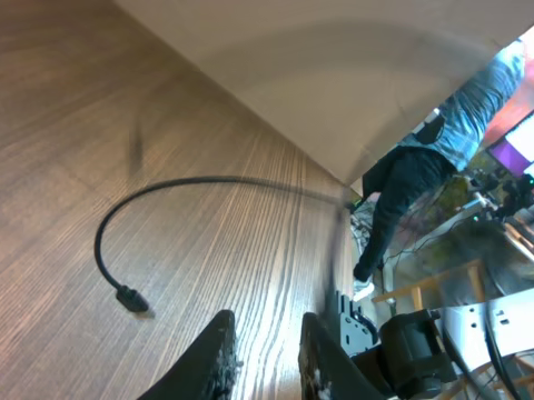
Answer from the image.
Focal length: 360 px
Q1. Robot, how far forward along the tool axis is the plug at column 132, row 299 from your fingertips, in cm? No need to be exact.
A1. 23 cm

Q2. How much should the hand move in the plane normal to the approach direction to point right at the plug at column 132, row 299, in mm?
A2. left: 150 mm / down: 194 mm

